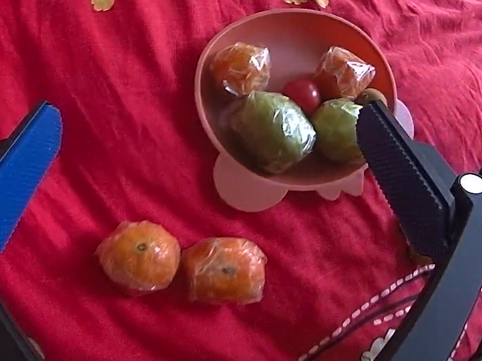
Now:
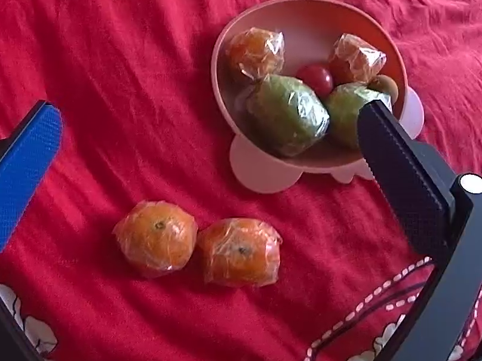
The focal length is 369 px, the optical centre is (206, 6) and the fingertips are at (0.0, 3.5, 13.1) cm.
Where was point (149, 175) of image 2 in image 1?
[132, 194]
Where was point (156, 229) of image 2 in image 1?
[138, 250]
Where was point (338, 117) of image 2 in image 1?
[326, 133]
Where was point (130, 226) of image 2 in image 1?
[112, 247]
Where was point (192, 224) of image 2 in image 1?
[175, 245]
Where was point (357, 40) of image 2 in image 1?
[345, 53]
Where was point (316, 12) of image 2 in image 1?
[303, 24]
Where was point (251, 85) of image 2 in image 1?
[236, 101]
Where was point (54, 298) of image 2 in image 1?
[40, 316]
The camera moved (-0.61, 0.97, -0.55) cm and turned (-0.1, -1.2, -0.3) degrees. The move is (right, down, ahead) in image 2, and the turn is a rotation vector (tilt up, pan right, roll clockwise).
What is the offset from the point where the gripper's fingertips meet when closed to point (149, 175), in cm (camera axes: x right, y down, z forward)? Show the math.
In image 1: (132, 194)
Lens distortion: too large to triangulate
Depth ≈ 19.4 cm
Right of the camera ≈ -3.3 cm
Down from the camera ≈ 9.7 cm
Offset = (right, down, depth) - fingertips = (-3.3, 9.7, 19.4) - (0.0, 3.5, 13.1) = (-3.3, 6.2, 6.3) cm
Between the fingers? no
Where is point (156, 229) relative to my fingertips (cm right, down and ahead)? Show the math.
In image 1: (138, 250)
Lens distortion: too large to triangulate
Depth ≈ 15.2 cm
Right of the camera ≈ -2.4 cm
Down from the camera ≈ 10.7 cm
Offset = (right, down, depth) - fingertips = (-2.4, 10.7, 15.2) - (0.0, 3.5, 13.1) = (-2.4, 7.2, 2.1) cm
Between the fingers? no
